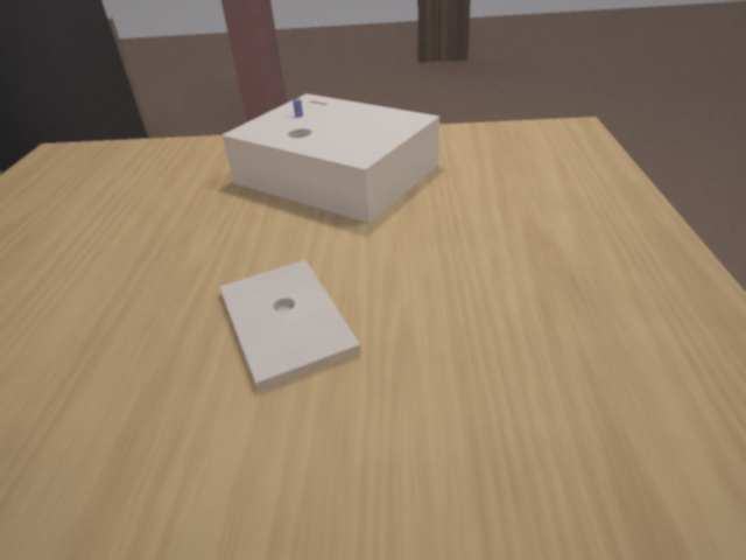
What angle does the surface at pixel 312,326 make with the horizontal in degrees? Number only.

0

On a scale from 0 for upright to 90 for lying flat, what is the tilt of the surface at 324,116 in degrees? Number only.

90

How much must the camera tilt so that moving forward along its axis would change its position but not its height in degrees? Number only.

38

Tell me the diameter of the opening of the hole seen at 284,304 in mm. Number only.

18

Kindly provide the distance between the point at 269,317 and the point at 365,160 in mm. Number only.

194

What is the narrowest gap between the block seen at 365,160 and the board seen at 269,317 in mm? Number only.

92

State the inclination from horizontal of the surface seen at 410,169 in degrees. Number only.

90

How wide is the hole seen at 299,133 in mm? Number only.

28

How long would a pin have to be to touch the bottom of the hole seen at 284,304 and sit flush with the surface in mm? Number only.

7

